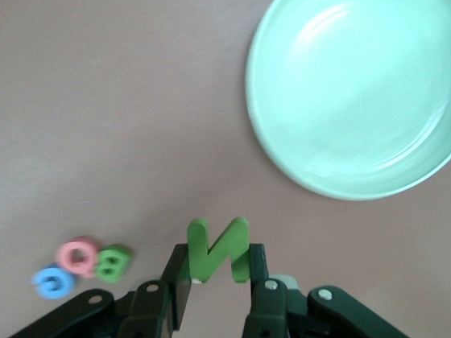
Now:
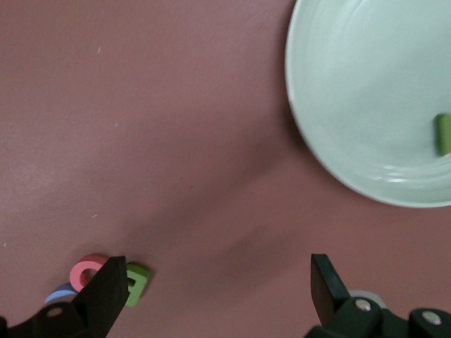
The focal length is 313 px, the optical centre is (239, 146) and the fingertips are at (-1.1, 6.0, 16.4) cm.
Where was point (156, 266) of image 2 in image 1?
[138, 247]
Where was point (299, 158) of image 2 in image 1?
[263, 162]
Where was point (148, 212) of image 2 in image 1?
[133, 201]
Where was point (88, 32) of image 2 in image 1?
[87, 43]
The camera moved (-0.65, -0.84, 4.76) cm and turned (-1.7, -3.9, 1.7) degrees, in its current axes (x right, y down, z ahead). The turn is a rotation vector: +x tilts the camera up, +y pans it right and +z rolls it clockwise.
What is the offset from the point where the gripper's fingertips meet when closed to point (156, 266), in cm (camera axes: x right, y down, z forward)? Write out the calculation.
Same point in image 1: (138, 247)
Lens distortion: small
Corrected for the turn = (138, 247) rotated by (1.7, 3.9, -1.7) degrees = (165, 238)
Disparity in y = 238 - 266 = -28 px
Pixels from centre = 238 - 146 = 92 px
Depth = (focal length * move down - pixels from centre * move ahead) / disparity = (313 * (-0.84) - 92 * 4.76) / (-28) = (-262.92 - 437.92) / (-28) = -700.84 / (-28) = 25.0 cm
Right of the camera = (x - centre x) * depth / focal length = (156 - 239) * 25.0 / 313 = -6.6 cm
Down from the camera = (y - centre y) * depth / focal length = (266 - 146) * 25.0 / 313 = 9.6 cm
From the fingertips = (right, down, depth) - fingertips = (-6.6, 9.6, 25.0) - (-1.1, 6.0, 16.4) = (-5.5, 3.6, 8.6) cm
Between the fingers? no
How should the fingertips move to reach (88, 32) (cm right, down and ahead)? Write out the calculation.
Same point in image 1: (87, 43)
Lens distortion: small
Corrected for the turn = (87, 43) rotated by (1.7, 3.9, -1.7) degrees = (108, 40)
Disparity in x = 108 - 88 = 20 px
Pixels from centre = 108 - 239 = -131 px
Depth = (focal length * move right - pixels from centre * move ahead) / disparity = (313 * (-0.65) - (-131) * 4.76) / 20 = (-203.45 - (-623.56)) / 20 = 420.11 / 20 = 21.0 cm
Right of the camera: about -10.3 cm
Down from the camera: about -7.8 cm
From the fingertips = (right, down, depth) - fingertips = (-10.3, -7.8, 21.0) - (-1.1, 6.0, 16.4) = (-9.2, -13.8, 4.6) cm
Between the fingers? no
